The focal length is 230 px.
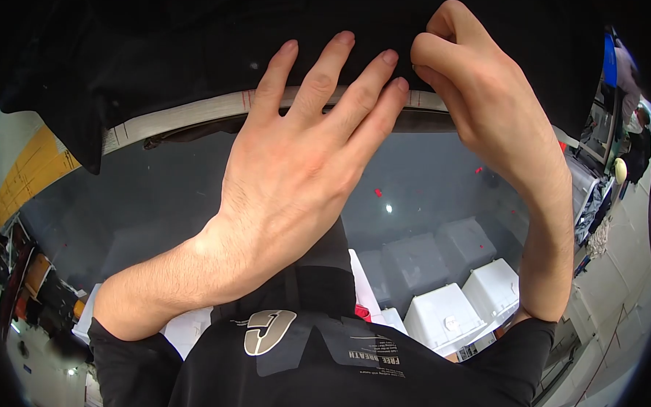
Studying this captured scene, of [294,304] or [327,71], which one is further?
[294,304]

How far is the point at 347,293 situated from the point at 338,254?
0.293ft

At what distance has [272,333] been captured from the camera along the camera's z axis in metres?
0.207

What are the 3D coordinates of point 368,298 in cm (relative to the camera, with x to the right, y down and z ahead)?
(23.2, 50.5, 110.9)

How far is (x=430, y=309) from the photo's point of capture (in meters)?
1.900

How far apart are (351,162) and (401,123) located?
16.9cm

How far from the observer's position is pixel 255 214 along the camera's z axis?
118 millimetres

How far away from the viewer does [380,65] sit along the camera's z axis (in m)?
0.119

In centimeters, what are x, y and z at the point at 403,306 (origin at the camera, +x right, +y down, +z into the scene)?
(85.9, 111.6, 218.3)

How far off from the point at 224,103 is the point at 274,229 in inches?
3.59

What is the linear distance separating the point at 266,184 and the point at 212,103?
0.241ft

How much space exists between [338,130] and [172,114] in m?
0.115

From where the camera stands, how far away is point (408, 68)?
135 mm

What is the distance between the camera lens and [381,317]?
40.06 inches

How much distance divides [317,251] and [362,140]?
37.6cm

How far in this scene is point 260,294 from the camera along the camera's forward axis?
40.3 cm

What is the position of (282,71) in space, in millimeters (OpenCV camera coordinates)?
(-24, -76, 111)

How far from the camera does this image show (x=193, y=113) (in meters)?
0.126

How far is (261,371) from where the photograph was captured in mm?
159
